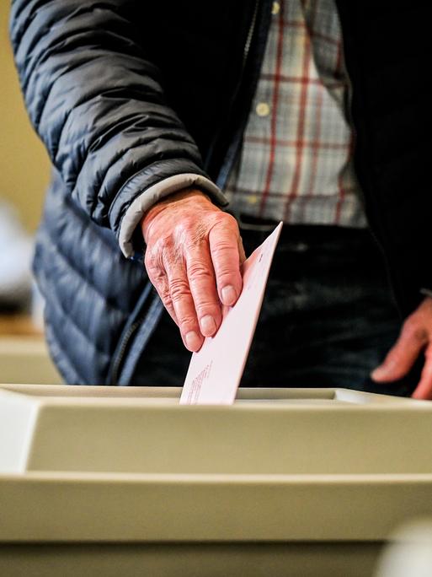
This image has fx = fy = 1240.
How big is the ballot paper located at x=231, y=336 along its longest side? In m, please. Answer in a sentence. In real life, the ballot paper located at x=231, y=336 is about 0.22m long.
